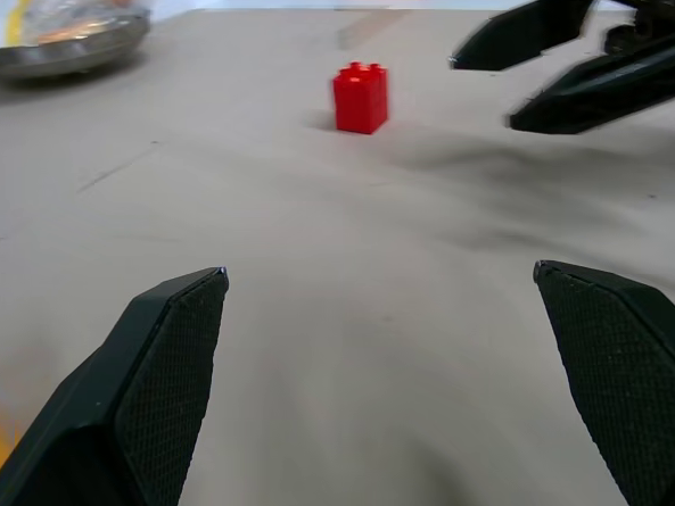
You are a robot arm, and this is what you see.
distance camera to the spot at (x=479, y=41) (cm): 23
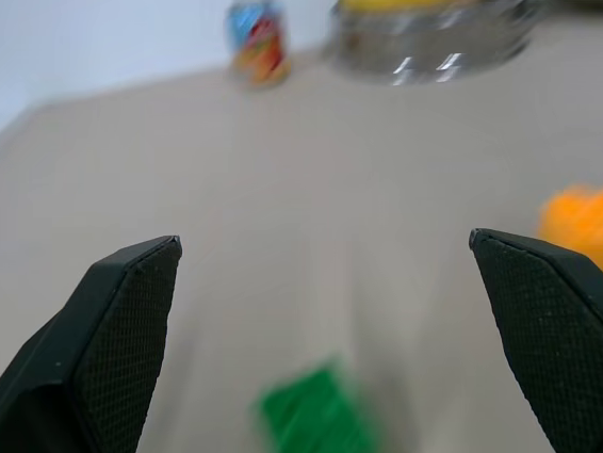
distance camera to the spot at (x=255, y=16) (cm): 45
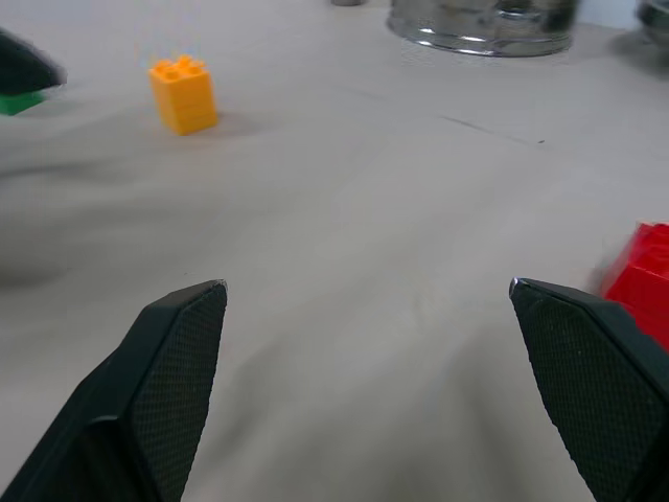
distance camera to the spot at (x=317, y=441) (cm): 12
